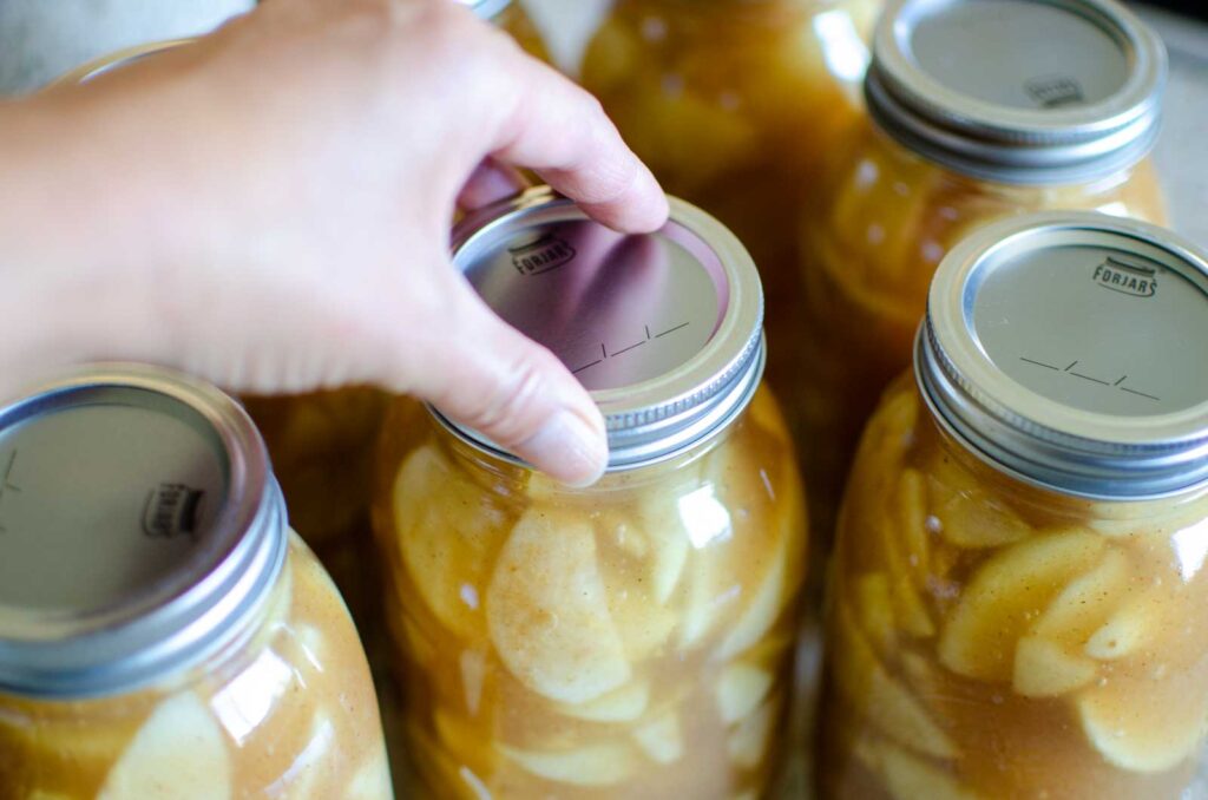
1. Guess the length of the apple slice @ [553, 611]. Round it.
4 cm
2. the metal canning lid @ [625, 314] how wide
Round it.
7 cm
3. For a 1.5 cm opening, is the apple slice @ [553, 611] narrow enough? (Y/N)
N
